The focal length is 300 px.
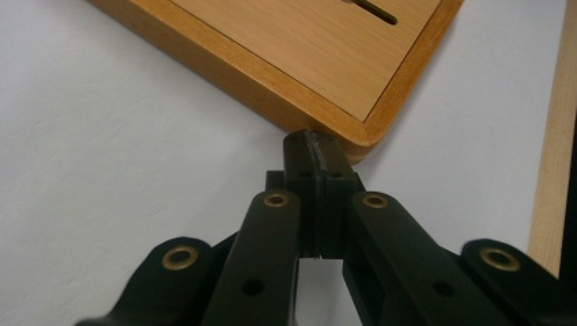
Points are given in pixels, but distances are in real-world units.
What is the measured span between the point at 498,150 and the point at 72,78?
7.20 inches

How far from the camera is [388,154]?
0.123 meters

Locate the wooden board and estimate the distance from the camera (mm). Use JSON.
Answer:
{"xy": [293, 48], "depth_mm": 113}

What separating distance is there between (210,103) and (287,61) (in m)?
0.036

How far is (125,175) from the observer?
0.104 m

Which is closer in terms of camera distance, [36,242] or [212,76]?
[36,242]

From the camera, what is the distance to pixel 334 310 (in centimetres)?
9.7

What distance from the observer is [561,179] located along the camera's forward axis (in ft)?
0.430

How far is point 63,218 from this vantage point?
96mm

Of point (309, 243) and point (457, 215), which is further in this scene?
point (457, 215)

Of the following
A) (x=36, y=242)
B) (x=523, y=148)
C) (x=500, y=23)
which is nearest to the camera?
(x=36, y=242)

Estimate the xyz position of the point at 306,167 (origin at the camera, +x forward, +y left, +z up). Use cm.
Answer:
(8.0, -0.5, -0.1)

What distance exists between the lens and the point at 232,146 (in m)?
0.115

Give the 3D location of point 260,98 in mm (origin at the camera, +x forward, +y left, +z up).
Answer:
(112, 11, 25)

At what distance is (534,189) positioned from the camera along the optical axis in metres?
0.127

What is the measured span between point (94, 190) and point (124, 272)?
3.0 centimetres

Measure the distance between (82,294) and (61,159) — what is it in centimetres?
4.7

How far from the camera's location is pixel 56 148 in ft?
0.343
